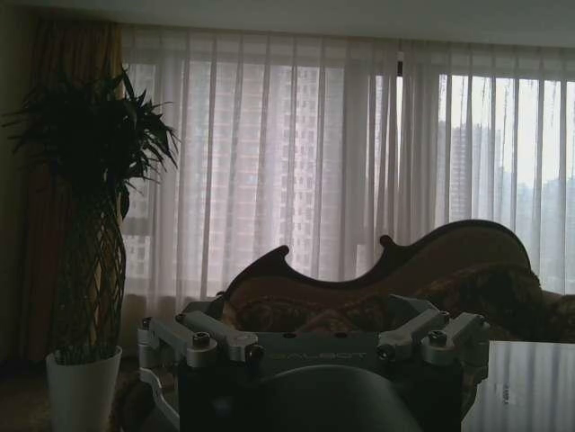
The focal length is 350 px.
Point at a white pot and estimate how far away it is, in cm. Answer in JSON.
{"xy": [81, 389], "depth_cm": 156.2}
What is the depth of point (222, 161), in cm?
243.5
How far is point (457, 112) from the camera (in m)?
2.518
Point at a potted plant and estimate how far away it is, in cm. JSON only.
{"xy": [101, 137], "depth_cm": 163.3}
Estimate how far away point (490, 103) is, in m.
2.520
